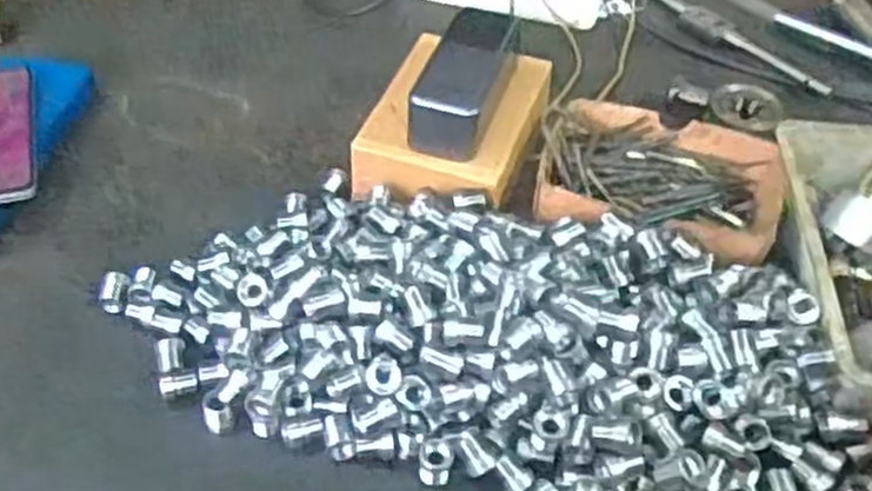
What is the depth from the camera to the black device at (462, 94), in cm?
68.8
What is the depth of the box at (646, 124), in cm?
67.9
